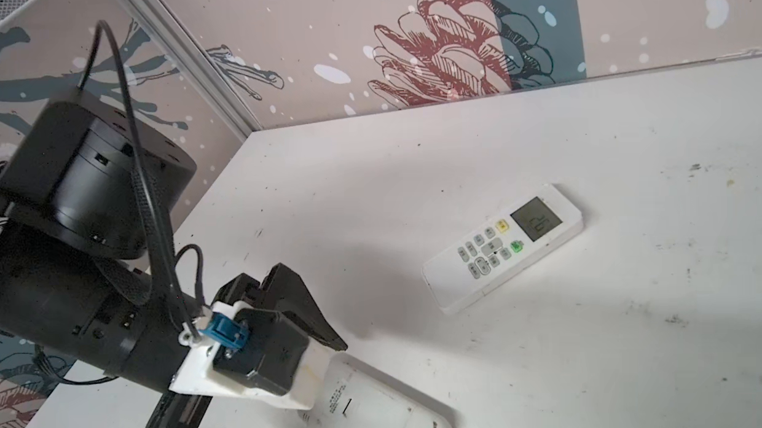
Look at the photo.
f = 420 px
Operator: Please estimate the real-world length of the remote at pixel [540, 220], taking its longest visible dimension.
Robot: 0.129 m.
